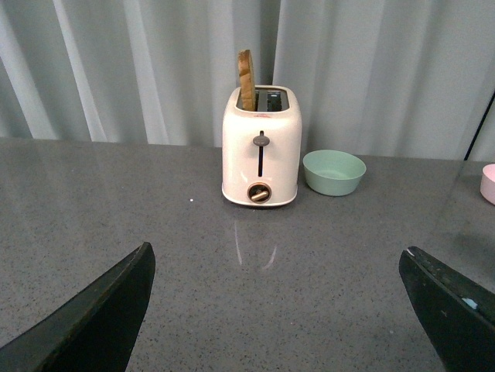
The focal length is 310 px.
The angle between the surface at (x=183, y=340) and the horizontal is 0°.
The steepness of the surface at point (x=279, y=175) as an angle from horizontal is 89°.
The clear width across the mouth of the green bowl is 119 millimetres.
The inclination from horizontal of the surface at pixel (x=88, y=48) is 88°.
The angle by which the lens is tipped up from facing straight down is 60°.
